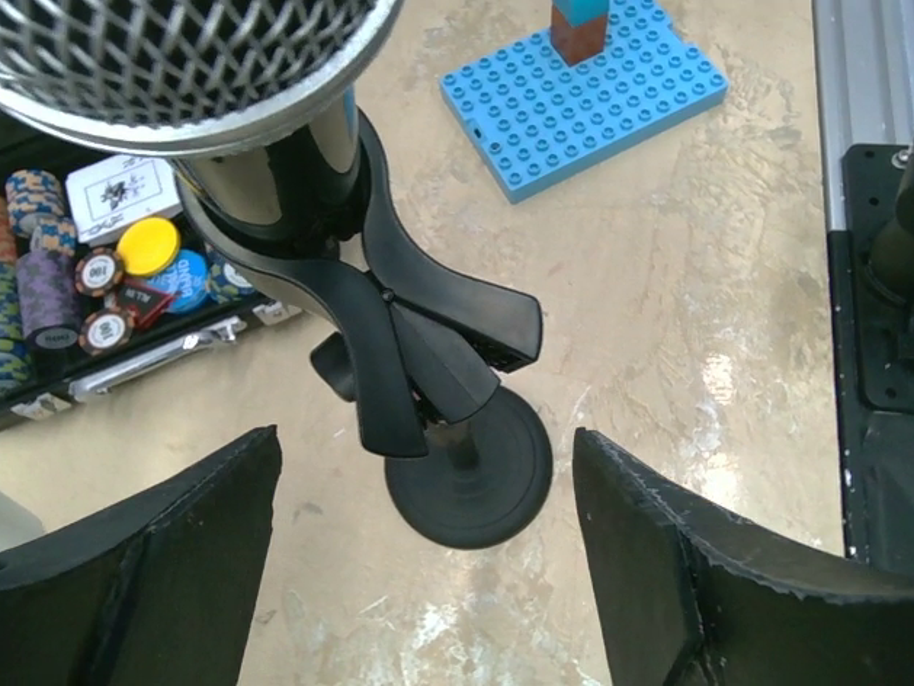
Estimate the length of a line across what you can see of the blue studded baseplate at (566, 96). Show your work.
Actual size ~ 18.8 cm
Endpoints: (474, 142), (681, 41)
Size in the image = sqrt((681 - 474)**2 + (142 - 41)**2) = 230 px
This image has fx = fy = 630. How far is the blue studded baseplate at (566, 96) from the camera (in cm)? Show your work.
Depth = focal length * actual size / size in the image = 630 * 18.8 / 230 = 51.5 cm
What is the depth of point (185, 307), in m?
0.47
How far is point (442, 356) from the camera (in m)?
0.15
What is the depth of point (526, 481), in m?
0.40
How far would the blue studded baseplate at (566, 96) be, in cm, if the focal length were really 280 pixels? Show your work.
Depth = focal length * actual size / size in the image = 280 * 18.8 / 230 = 22.9 cm
